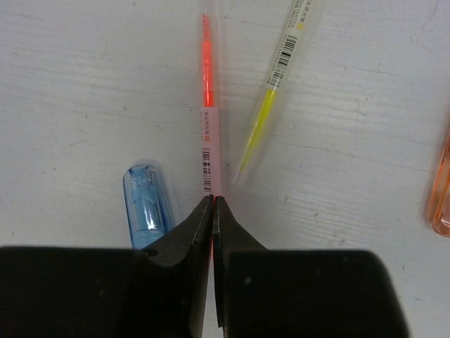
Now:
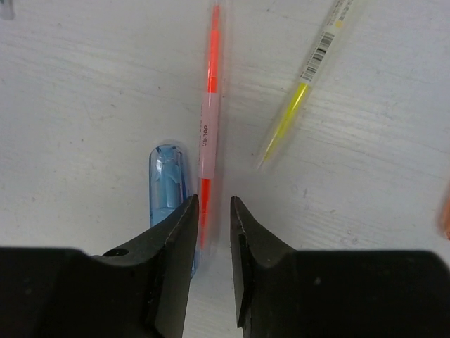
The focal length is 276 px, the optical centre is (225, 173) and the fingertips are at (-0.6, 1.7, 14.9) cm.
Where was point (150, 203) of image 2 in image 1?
[129, 226]
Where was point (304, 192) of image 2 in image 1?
[285, 198]
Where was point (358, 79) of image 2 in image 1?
[326, 79]
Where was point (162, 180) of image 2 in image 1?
[138, 202]
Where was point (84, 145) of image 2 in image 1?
[57, 173]
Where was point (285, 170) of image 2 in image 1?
[263, 178]
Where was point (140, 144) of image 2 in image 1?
[113, 167]
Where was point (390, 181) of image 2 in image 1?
[370, 178]
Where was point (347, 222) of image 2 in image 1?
[332, 225]
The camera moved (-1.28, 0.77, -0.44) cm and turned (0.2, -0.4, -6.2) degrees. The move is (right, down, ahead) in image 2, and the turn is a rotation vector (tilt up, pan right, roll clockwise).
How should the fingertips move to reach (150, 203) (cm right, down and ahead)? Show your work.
Same point in image 1: (129, 226)
Lens distortion: small
Without the rotation = (129, 226) rotated by (-0.2, 0.4, 6.2) degrees = (126, 216)
Parallax in x = 126 − 150 = -24 px
Pixels from centre = 126 − 225 = -99 px
Depth = (focal length × move right − pixels from centre × move ahead) / parallax = (276 × (-1.28) − (-99) × (-0.44)) / (-24) = (-353.28 − 43.56) / (-24) = -396.84 / (-24) = 16.5 cm
Right of the camera = (x − centre x) × depth / focal length = (150 − 225) × 16.5 / 276 = -4.5 cm
Down from the camera = (y − centre y) × depth / focal length = (203 − 173) × 16.5 / 276 = 1.8 cm
From the fingertips = (right, down, depth) − fingertips = (-4.5, 1.8, 16.5) − (-0.6, 1.7, 14.9) = (-3.9, 0.1, 1.6) cm
If I closed now, would that point be between the fingertips? maybe
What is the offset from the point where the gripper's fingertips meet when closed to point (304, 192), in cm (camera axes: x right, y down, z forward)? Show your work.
Same point in image 1: (285, 198)
Lens distortion: small
Without the rotation = (285, 198) rotated by (-0.2, 0.4, 6.2) degrees = (284, 205)
Parallax in x = 284 − 304 = -20 px
Pixels from centre = 284 − 225 = 59 px
Depth = (focal length × move right − pixels from centre × move ahead) / parallax = (276 × (-1.28) − 59 × (-0.44)) / (-20) = (-353.28 − (-25.96)) / (-20) = -327.32 / (-20) = 16.4 cm
Right of the camera = (x − centre x) × depth / focal length = (304 − 225) × 16.4 / 276 = 4.7 cm
Down from the camera = (y − centre y) × depth / focal length = (192 − 173) × 16.4 / 276 = 1.1 cm
From the fingertips = (right, down, depth) − fingertips = (4.7, 1.1, 16.4) − (-0.6, 1.7, 14.9) = (5.3, -0.6, 1.5) cm
If I closed now, would that point be between the fingertips? no
